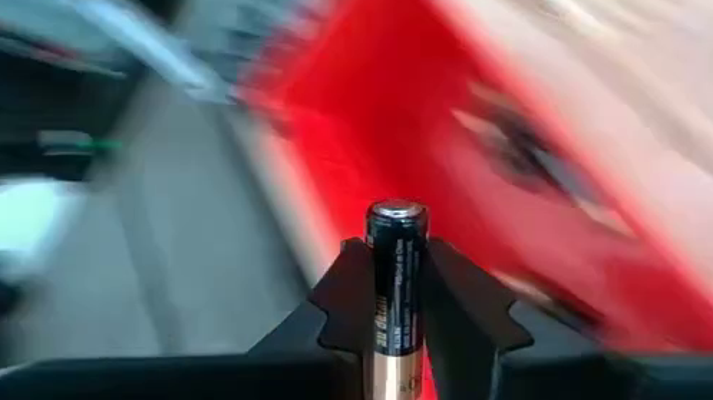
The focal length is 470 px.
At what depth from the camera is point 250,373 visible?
35 mm

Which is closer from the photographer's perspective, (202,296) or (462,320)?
(462,320)

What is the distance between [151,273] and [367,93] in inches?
45.22

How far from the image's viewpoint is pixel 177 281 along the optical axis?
1.169m

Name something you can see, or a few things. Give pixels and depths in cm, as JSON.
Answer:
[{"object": "red tray", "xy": [466, 165], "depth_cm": 27.0}]

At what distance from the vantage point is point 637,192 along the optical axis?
0.217 metres

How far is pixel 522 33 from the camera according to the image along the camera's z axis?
0.849 ft

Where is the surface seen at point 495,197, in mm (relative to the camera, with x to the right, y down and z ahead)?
(77, -2, 258)

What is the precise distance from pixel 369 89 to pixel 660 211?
16.1 cm

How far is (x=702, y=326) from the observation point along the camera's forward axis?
194mm

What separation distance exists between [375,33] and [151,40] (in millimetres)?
290

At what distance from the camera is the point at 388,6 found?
232 millimetres

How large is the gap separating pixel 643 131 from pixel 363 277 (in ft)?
0.639

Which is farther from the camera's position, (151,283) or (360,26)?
(151,283)

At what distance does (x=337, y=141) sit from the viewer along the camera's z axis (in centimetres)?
28.3

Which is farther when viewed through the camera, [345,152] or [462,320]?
[345,152]

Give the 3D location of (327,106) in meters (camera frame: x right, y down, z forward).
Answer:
(-0.017, -0.055, 0.271)

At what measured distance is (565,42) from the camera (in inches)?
9.58
